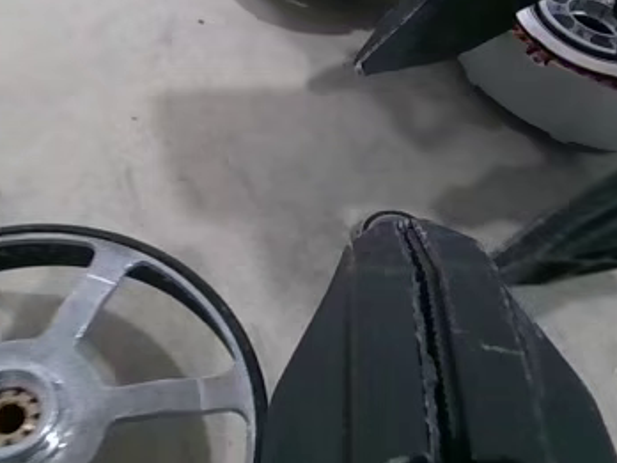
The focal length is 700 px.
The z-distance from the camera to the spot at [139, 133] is 19.5 cm.
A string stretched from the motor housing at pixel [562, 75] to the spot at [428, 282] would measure 14.6 cm.
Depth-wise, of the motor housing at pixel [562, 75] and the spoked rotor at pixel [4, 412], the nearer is the spoked rotor.
